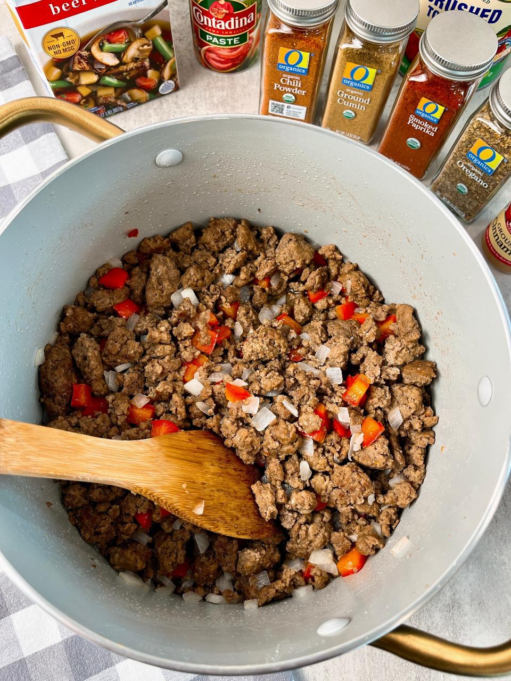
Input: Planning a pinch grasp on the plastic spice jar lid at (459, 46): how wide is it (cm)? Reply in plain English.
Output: About 4.3 centimetres across.
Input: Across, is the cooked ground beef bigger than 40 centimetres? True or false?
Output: false
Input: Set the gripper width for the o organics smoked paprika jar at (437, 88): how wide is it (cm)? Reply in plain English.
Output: That'd be about 4.0 centimetres.
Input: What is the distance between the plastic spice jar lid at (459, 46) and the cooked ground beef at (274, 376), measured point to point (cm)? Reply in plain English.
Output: I'd say 21.4 centimetres.
